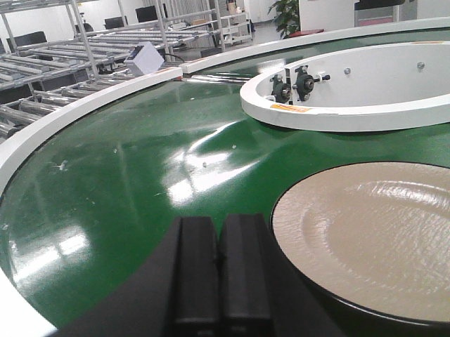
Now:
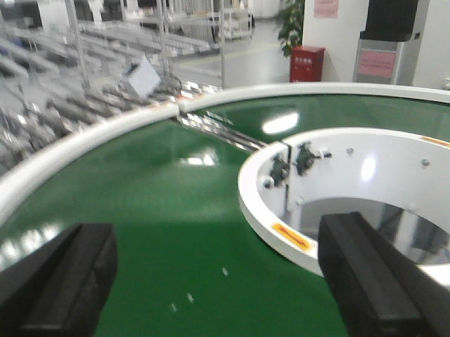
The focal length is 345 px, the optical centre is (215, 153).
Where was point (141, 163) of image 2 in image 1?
[151, 105]
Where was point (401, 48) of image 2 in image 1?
[398, 12]
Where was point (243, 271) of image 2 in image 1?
[249, 142]
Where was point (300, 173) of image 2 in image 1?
[302, 98]
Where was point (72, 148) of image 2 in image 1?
[87, 104]
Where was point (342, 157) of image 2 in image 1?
[341, 79]
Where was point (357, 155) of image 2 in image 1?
[355, 74]
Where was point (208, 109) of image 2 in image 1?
[210, 68]
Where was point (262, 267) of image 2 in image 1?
[266, 138]
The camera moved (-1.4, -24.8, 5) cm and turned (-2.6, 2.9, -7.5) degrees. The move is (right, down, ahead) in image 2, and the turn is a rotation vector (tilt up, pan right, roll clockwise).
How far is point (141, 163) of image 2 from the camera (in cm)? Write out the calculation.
Match in image 1: (151, 105)
Lens distortion: small
Corrected for the turn = (151, 105) rotated by (2.6, -2.9, 7.5) degrees = (140, 79)
Shift in y = 79 - 163 = -84 px
Pixels from centre = 79 - 153 = -74 px
Depth = (focal length * move down - pixels from centre * move ahead) / shift = (345 * (-24.8) - (-74) * 5) / (-84) = (-8556 - (-370)) / (-84) = -8186 / (-84) = 97.5 cm
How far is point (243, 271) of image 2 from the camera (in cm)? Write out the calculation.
Match in image 1: (249, 142)
Lens distortion: small
Corrected for the turn = (249, 142) rotated by (2.6, -2.9, 7.5) degrees = (234, 130)
Shift in y = 130 - 271 = -141 px
Pixels from centre = 130 - 153 = -23 px
Depth = (focal length * move down - pixels from centre * move ahead) / shift = (345 * (-24.8) - (-23) * 5) / (-141) = (-8556 - (-115)) / (-141) = -8441 / (-141) = 59.9 cm
